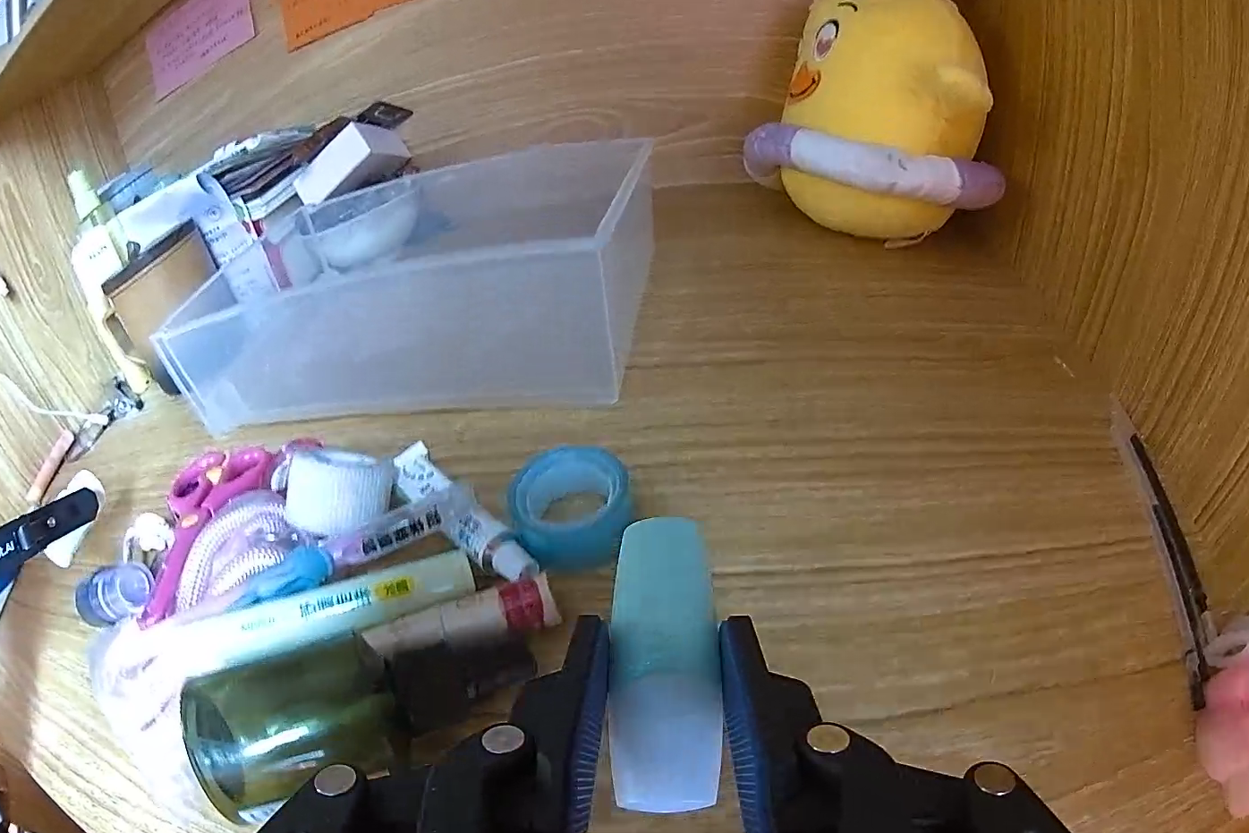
Q1. Going straight to the yellow plush chick from the pale blue-green plastic tube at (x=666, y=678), does the wrist move toward the image's left or right side?
A1. right

Q2. Is it correct to say that the yellow plush chick sits farther from the camera than the pale blue-green plastic tube?
A2. yes

Q3. If you ran a tape measure from the lens to each object, which of the blue tape roll or the pale blue-green plastic tube would give the smaller reading?
A3. the pale blue-green plastic tube

Q4. With pixel x increasing to the right, is the yellow plush chick's x-coordinate minus the image centre's x negative or positive?
A4. positive

Q5. Treating the image as a 2D array with row 0 at the bottom, is the blue tape roll in a higher-numbered row than the pale blue-green plastic tube?
A5. yes

